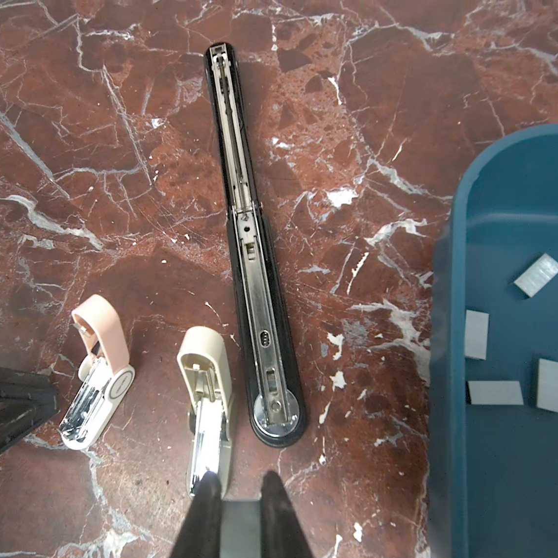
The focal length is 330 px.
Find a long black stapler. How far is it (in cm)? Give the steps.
Position in the image: (254, 285)
Edges: (231, 45), (281, 447)
Span in pixels = √((281 − 231)² + (447 − 45)²) = 405 px
Physical span ≈ 28.4 cm
Depth = focal length × physical span ÷ span in pixels = 330 × 28.4 ÷ 405 = 23.1 cm
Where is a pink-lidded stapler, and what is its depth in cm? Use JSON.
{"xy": [99, 388], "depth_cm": 22.1}
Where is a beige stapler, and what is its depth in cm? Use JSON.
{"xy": [206, 397], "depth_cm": 20.2}
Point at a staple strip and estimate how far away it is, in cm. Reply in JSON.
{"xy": [239, 540], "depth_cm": 8.0}
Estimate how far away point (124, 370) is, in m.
0.227
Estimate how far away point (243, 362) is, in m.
0.224
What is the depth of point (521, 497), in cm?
18.2
